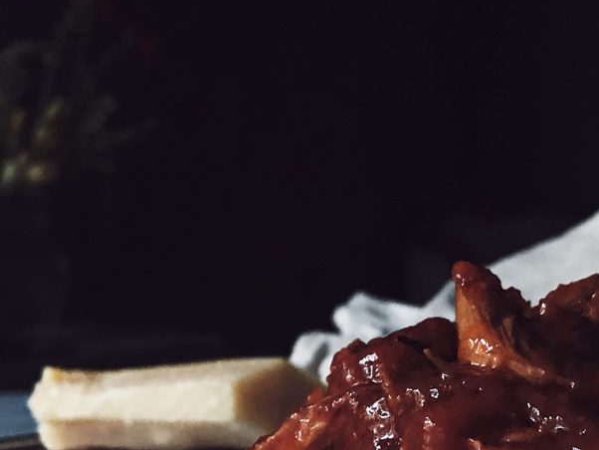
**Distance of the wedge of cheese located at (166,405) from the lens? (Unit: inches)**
approximately 26 inches

